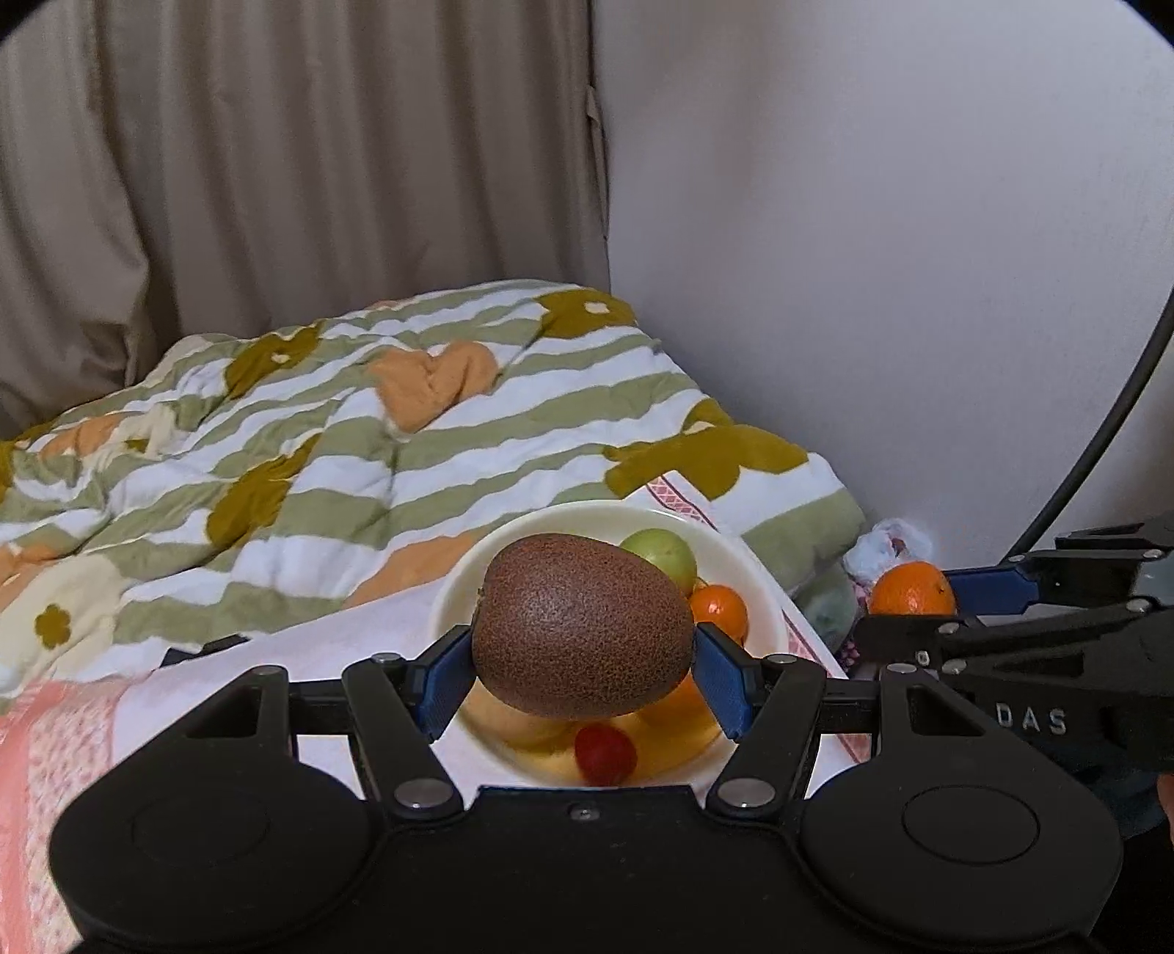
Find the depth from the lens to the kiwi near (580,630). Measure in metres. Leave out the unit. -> 0.129
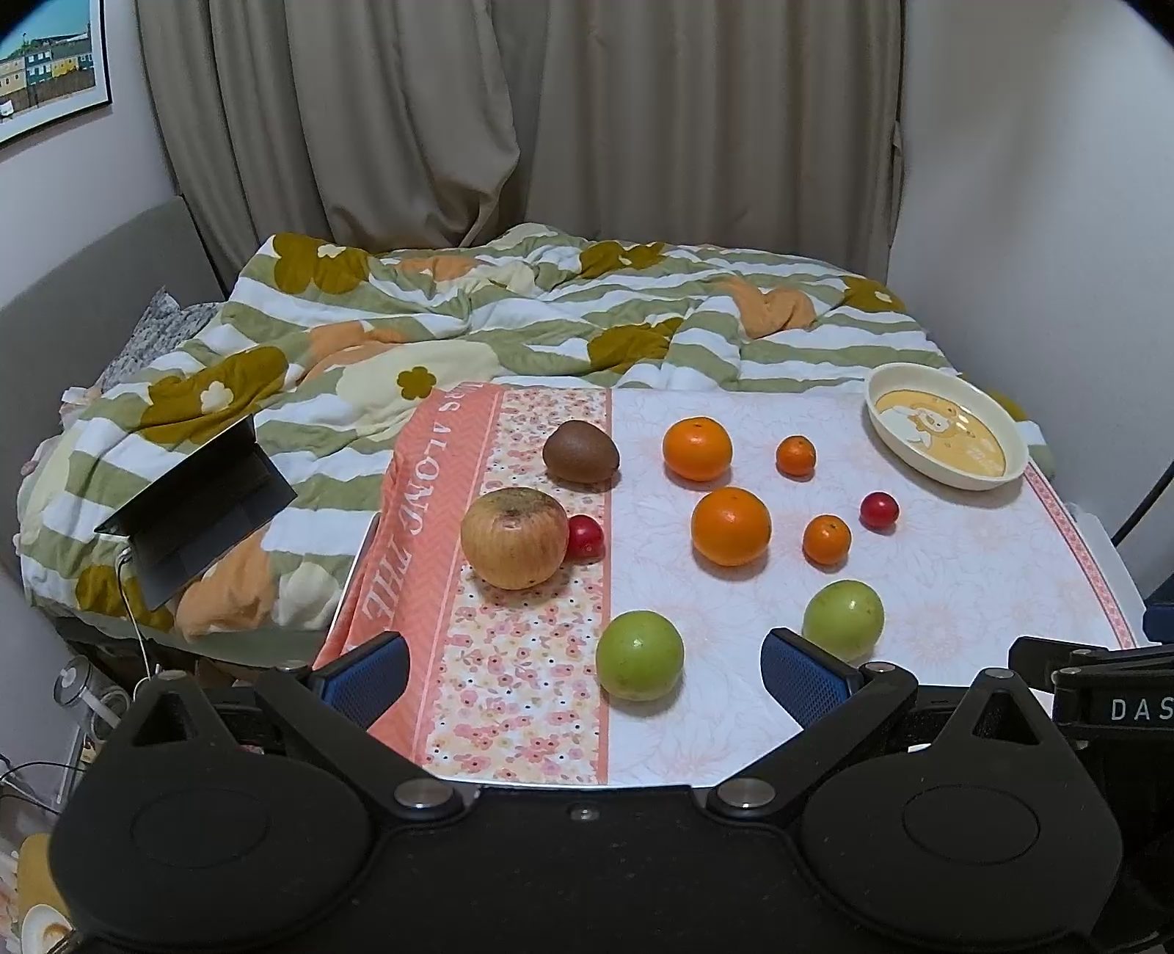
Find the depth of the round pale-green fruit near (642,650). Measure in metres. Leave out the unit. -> 0.293
